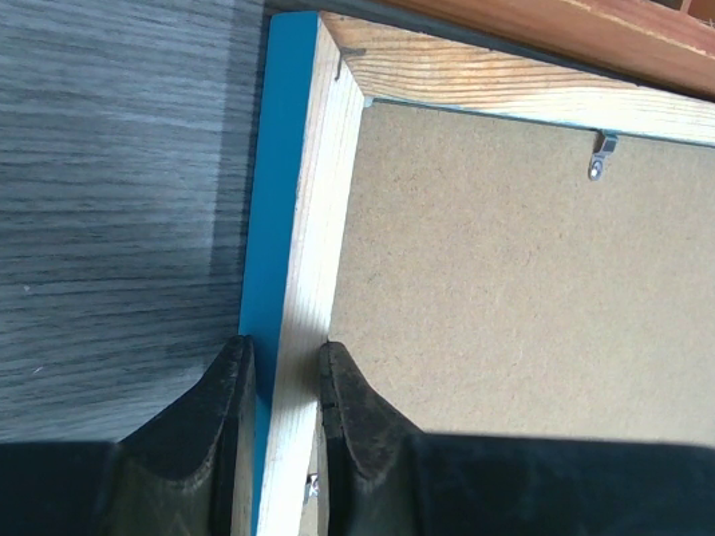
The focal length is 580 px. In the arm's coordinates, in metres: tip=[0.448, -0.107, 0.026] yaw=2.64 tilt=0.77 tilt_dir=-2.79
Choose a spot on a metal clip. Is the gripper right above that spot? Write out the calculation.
Metal clip: pixel (609, 141)
Where the gripper would land: (281, 349)
Gap right in the image ≈ 0.130 m
Gap up in the image ≈ 0.047 m
Image right, in the arm's axes = (cos(yaw), sin(yaw)) = (cos(2.64), sin(2.64)) = (-0.877, 0.481)
Image up, in the arm's axes = (-sin(yaw), cos(yaw)) = (-0.481, -0.877)
Move = gap right × image right + gap up × image up = 0.130 × (-0.877, 0.481) + 0.047 × (-0.481, -0.877) = (-0.137, 0.021) m
New position = tip + move = (0.448, -0.107) + (-0.137, 0.021) = (0.311, -0.086) m
Length of the move = √((-0.137)² + 0.021²) = 0.139 m
Lined up (within 0.02 m)? 0.139 ≥ 0.02, so no
